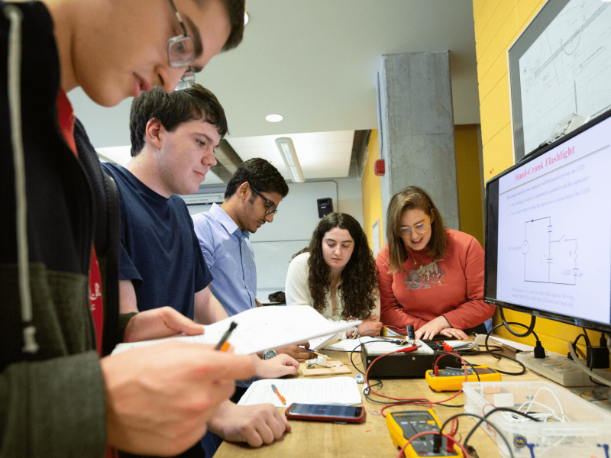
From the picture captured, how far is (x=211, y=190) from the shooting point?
836cm

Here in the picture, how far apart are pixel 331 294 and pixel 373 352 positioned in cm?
130

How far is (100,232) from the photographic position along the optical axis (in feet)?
2.38

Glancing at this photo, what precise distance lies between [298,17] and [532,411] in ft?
9.14

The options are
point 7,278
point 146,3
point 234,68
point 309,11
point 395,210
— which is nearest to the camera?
point 7,278

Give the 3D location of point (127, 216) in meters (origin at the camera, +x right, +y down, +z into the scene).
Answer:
(-0.48, -0.03, 1.02)

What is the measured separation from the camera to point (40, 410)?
1.08 ft

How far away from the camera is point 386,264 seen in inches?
89.4

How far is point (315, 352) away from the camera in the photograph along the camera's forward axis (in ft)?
4.81

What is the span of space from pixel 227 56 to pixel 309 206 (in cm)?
524

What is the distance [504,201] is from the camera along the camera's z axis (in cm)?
117

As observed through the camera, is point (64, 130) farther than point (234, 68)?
No

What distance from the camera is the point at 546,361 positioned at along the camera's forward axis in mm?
1092

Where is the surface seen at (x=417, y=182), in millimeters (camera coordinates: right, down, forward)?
(930, -384, 3110)

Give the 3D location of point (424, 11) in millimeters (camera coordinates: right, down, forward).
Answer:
(866, -1583, 2728)

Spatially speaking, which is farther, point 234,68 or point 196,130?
point 234,68

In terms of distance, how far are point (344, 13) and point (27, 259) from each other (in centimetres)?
286

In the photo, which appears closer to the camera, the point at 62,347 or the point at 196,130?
the point at 62,347

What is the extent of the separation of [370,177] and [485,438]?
560cm

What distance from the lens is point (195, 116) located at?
123 centimetres

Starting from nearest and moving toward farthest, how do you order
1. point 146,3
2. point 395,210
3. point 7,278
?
point 7,278, point 146,3, point 395,210

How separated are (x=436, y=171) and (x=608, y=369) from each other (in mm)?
2316

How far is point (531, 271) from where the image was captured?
999mm
